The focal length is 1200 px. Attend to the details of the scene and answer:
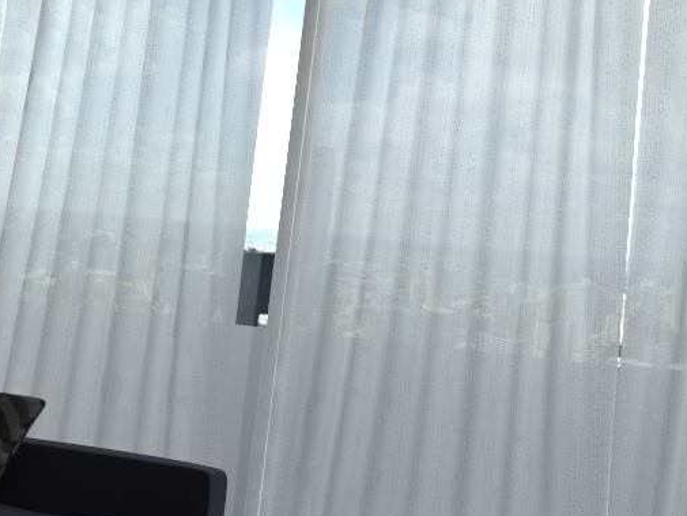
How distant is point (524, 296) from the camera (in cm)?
399

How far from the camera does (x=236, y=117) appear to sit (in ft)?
14.3

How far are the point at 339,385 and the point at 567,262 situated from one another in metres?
0.86

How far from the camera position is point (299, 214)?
4.19 meters

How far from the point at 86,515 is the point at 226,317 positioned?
949 millimetres

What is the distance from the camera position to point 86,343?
172 inches

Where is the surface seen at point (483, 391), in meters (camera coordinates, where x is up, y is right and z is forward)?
(-0.43, 0.45, 3.98)

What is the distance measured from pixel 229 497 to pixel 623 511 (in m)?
1.34

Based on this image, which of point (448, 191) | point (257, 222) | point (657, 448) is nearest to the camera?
point (657, 448)

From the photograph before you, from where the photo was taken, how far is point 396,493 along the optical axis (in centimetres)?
402

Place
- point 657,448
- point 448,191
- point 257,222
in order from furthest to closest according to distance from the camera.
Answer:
point 257,222 → point 448,191 → point 657,448

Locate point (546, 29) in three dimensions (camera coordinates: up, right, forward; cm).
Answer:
(77, 67, 409)

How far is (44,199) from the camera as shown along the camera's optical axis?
14.6 ft

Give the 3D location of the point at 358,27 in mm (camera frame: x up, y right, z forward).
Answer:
(819, 52, 4285)

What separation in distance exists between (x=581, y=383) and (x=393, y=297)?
66 cm

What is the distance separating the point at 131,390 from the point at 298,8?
154 cm

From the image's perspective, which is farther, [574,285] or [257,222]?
[257,222]

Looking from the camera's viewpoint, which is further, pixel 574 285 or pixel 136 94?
pixel 136 94

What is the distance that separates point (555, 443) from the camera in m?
3.90

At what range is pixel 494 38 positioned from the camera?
4.12 metres

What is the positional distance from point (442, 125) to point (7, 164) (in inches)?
66.4

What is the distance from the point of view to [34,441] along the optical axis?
3.68m
